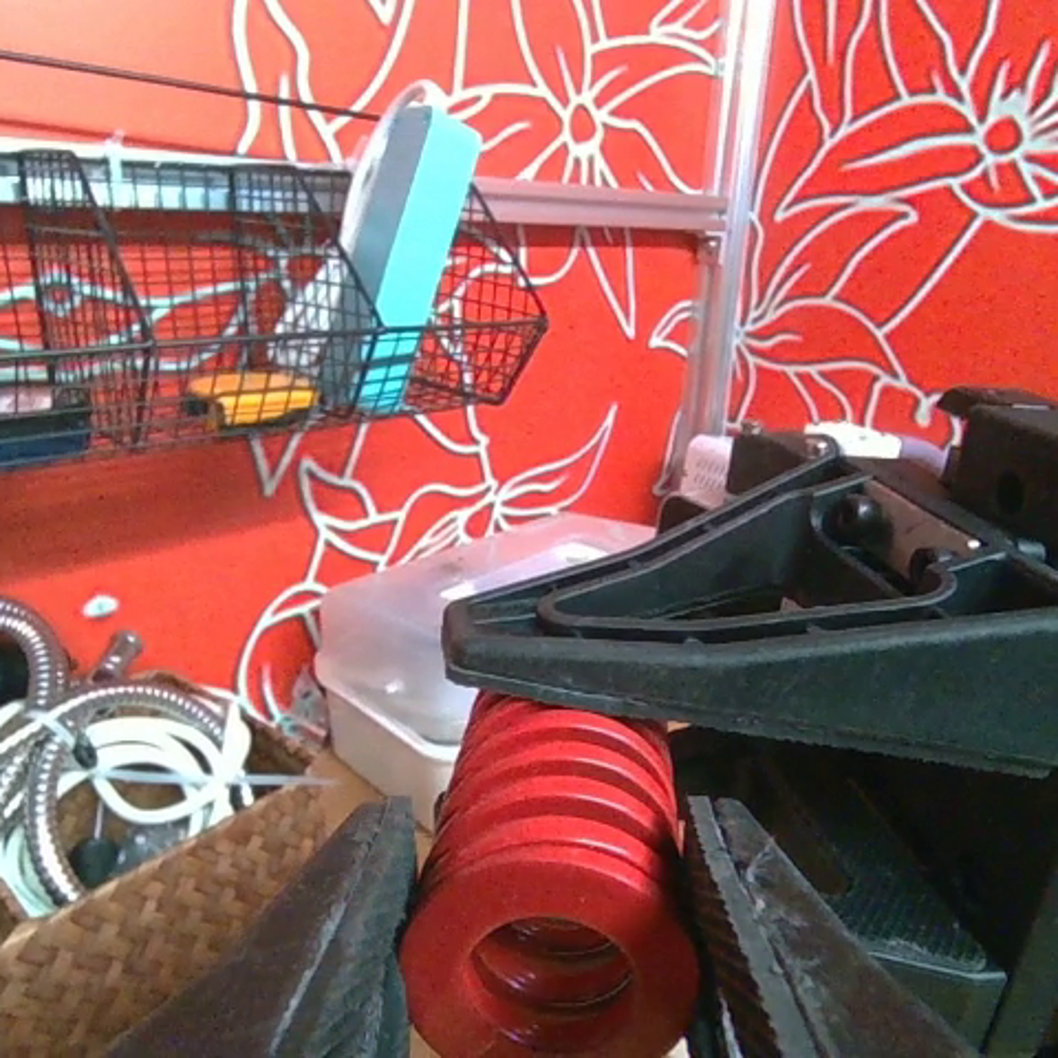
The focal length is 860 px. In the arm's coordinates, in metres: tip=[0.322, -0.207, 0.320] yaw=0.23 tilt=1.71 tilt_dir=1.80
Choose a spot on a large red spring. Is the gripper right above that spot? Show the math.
Large red spring: pixel (545, 946)
Where the gripper would land: (550, 841)
Error right in the image ≈ -0.001 m
Error up in the image ≈ -0.007 m
Image right, in the arm's axes = (cos(yaw), sin(yaw)) = (cos(0.23), sin(0.23)) = (0.974, 0.228)
Image up, in the arm's axes = (-sin(yaw), cos(yaw)) = (-0.228, 0.974)
Move = error right × image right + error up × image up = -0.001 × (0.974, 0.228) + (-0.007) × (-0.228, 0.974) = (0.001, -0.007) m
Target = tip + move = (0.322, -0.207) + (0.001, -0.007) = (0.323, -0.214) m
Distance to move = √(0.001² + (-0.007)²) = 0.007 m
Lined up (within 0.02 m)? 0.007 < 0.02, so yes
